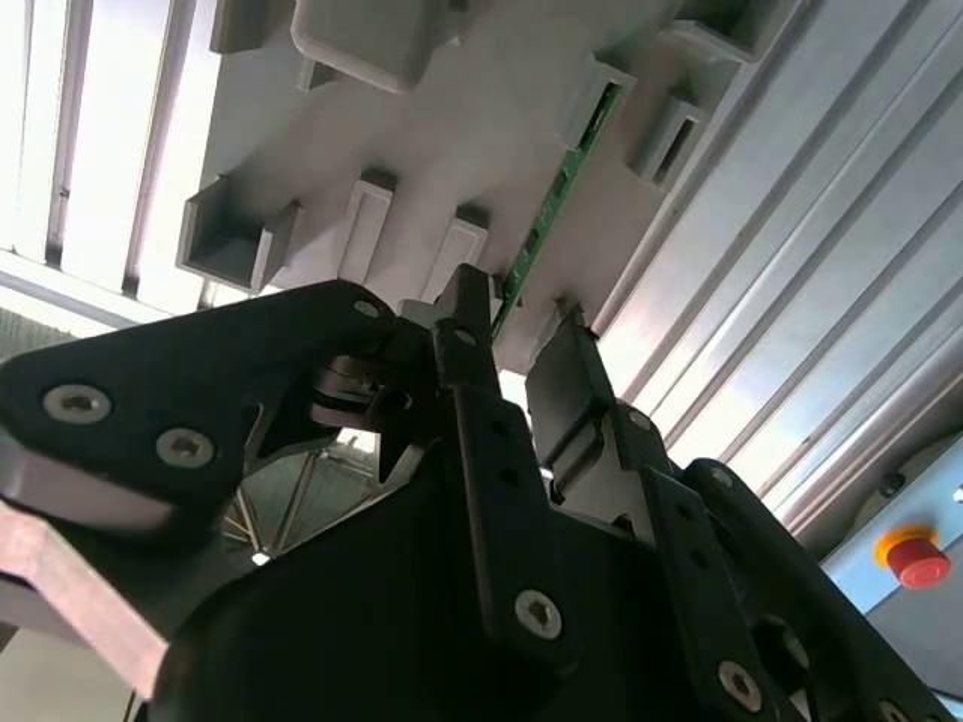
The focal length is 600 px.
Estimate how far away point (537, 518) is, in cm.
8.0
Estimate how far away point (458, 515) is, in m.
0.079
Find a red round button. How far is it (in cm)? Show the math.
Pixel: (914, 560)
Edge pixels: (899, 582), (934, 547)
Size in pixels = √((934 − 899)² + (582 − 547)²) = 49 px
True size ≈ 2.8 cm
Depth = focal length × true size ÷ size in pixels = 600 × 2.8 ÷ 49 = 34.3 cm
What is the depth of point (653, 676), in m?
0.073
